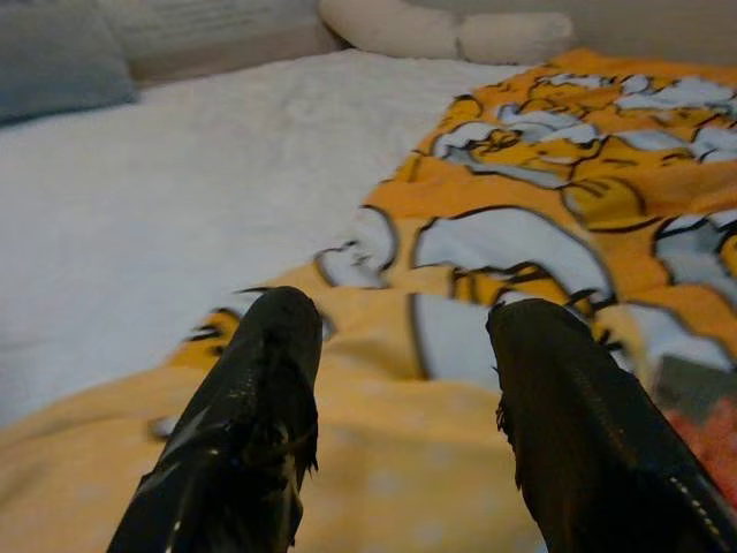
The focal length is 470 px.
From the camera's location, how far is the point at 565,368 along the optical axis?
0.07 m

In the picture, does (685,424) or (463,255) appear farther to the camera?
(463,255)

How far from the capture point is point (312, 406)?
8.7cm

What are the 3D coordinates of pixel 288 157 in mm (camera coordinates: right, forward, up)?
(-119, 689, 171)

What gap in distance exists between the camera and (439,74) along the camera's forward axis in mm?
1072

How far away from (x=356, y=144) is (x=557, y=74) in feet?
1.63

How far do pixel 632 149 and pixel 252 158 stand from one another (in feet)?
1.72

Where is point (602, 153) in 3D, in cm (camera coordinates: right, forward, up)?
(29.3, 58.4, 15.0)

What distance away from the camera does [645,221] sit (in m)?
0.42

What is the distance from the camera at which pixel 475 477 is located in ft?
0.67

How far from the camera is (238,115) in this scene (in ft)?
2.93

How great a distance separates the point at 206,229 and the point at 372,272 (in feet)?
0.80

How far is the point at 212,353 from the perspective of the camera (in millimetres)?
297

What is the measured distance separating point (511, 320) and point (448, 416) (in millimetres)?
140

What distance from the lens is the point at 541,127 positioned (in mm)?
668

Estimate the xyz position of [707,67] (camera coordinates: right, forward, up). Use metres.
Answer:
(0.670, 0.926, 0.409)

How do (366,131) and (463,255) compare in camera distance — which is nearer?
(463,255)

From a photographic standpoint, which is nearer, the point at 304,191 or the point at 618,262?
the point at 618,262

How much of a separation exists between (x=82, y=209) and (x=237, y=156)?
0.733ft

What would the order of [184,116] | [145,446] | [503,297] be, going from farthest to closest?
[184,116] > [503,297] > [145,446]

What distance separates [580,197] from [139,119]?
837 mm

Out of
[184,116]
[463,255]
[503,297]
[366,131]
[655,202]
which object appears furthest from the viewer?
[184,116]

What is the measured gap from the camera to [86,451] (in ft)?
0.78
